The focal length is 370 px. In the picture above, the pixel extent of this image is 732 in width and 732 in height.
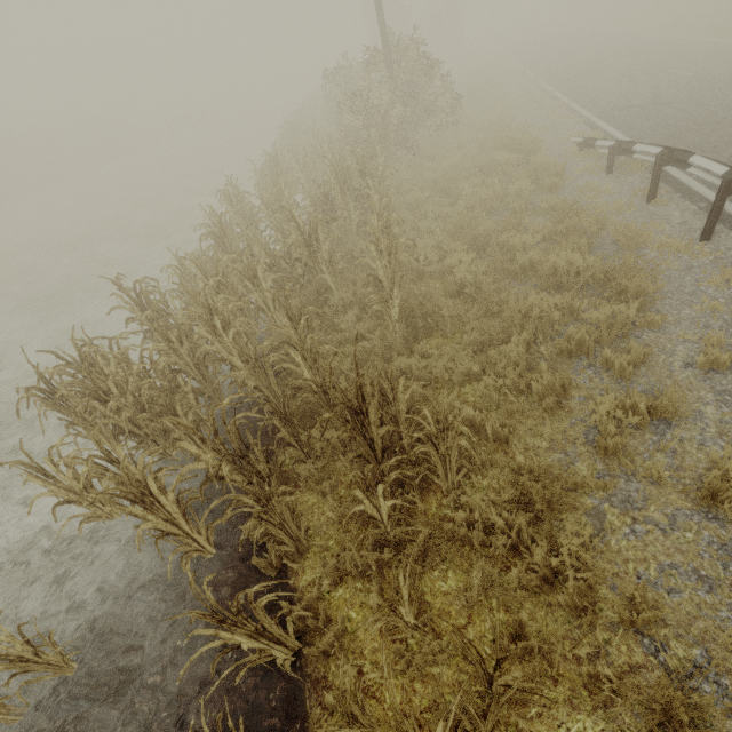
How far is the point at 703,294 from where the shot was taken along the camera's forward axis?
516 cm

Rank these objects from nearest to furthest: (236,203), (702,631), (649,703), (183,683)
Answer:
1. (649,703)
2. (702,631)
3. (183,683)
4. (236,203)

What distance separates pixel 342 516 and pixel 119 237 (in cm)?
1804

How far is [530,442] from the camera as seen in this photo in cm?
424

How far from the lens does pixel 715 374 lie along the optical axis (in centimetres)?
418

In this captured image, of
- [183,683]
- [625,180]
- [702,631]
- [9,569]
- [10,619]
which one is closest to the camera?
[702,631]

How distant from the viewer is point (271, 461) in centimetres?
496

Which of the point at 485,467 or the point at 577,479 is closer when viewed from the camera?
the point at 577,479

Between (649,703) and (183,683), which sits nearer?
(649,703)

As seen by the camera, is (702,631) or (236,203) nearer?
(702,631)

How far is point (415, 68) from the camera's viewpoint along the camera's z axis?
13.9m

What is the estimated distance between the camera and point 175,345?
5039 mm

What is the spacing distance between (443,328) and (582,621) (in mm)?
3997

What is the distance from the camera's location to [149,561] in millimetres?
4359

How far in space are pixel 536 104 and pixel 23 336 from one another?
20.9 metres

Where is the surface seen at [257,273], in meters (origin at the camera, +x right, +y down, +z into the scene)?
(-1.78, -1.52, 6.04)

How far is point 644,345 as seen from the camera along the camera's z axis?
186 inches

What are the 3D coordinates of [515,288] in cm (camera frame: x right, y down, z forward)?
(261, -135, 641)

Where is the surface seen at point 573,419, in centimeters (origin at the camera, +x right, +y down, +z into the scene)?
(239, 61, 422)

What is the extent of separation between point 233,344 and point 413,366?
2379 mm

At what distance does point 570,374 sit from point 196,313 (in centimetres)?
488
